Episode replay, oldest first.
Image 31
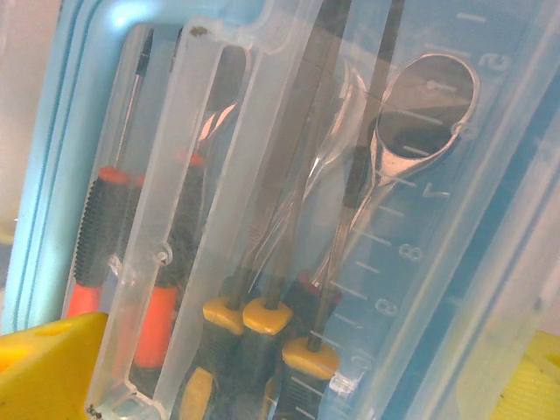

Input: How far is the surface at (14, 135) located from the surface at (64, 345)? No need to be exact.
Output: About 27 centimeters apart.
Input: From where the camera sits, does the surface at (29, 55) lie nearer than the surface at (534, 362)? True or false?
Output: false
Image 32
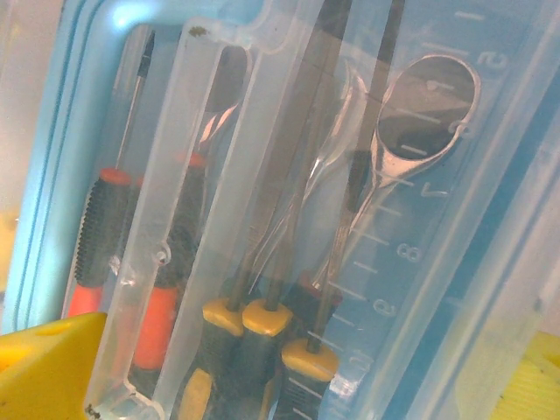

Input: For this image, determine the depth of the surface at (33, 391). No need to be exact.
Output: Roughly 6 centimeters.
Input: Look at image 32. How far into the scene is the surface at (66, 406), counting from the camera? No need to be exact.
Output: 7 centimeters, roughly.
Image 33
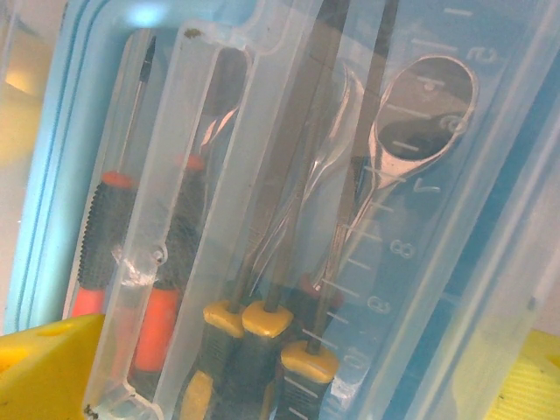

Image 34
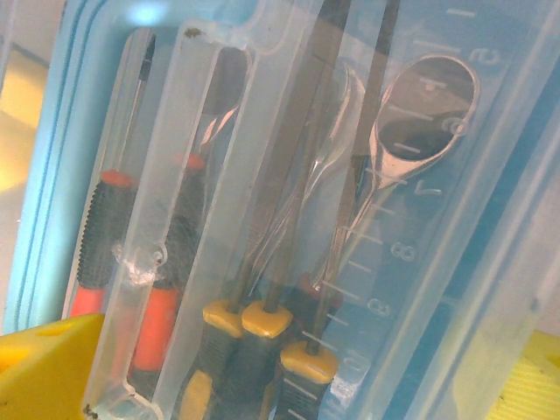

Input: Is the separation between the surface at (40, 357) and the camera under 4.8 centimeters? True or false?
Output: false
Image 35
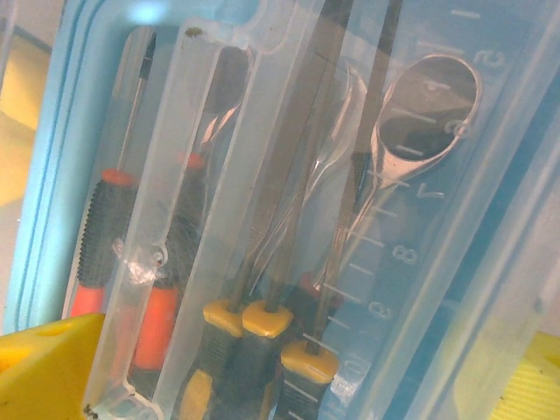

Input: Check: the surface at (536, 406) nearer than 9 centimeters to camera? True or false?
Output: true
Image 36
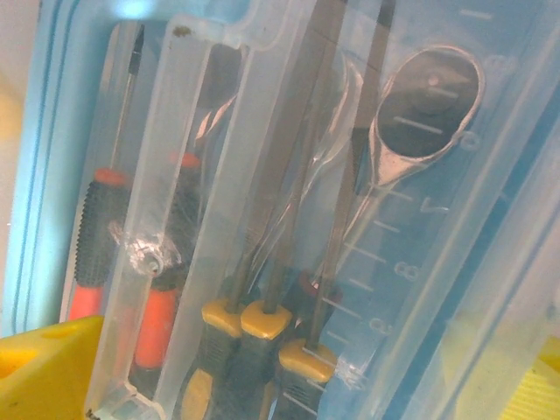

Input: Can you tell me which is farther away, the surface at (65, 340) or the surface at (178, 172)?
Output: the surface at (178, 172)
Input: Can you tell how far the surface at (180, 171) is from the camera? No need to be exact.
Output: Approximately 13 centimeters.
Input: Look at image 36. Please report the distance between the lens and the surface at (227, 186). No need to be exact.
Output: About 12 centimeters.
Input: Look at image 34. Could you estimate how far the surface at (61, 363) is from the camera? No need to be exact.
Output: Around 7 centimeters.
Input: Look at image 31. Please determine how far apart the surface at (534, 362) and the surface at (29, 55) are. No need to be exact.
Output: My estimate is 34 centimeters.
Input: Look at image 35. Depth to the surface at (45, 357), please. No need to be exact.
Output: The depth is 7 centimeters.
